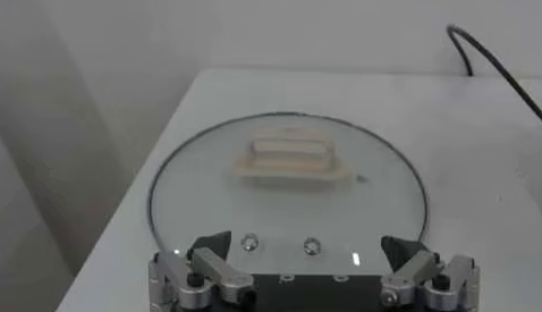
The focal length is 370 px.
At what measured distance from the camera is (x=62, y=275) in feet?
2.419

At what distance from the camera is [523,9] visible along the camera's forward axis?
0.531m

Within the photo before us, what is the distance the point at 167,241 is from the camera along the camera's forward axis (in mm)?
329

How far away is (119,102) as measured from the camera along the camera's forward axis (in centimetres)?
66.9

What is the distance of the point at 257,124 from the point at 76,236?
2.153 ft

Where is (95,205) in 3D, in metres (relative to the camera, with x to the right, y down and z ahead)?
(-0.381, 0.108, 0.829)

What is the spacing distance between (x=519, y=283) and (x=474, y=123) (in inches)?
9.79

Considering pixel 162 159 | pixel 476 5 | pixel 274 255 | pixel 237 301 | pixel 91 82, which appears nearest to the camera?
pixel 237 301

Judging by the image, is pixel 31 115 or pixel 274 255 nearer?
pixel 274 255

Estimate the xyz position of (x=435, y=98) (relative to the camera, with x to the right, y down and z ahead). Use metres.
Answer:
(0.242, -0.085, 0.535)

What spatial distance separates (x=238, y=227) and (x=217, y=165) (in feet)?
0.303

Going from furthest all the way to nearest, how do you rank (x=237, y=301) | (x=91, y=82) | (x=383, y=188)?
(x=91, y=82) → (x=383, y=188) → (x=237, y=301)

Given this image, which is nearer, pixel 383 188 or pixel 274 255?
pixel 274 255

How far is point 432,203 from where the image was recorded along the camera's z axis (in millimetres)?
370

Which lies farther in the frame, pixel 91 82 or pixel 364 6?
pixel 91 82

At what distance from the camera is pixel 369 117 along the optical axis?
49.3cm

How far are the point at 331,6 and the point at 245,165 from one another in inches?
12.59

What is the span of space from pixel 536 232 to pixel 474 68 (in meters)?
0.342

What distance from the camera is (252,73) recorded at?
59.8cm

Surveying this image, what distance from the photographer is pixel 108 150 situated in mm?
735

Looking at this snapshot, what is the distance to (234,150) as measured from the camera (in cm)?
42.7

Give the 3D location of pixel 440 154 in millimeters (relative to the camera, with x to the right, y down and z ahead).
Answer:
(201, -1, 432)
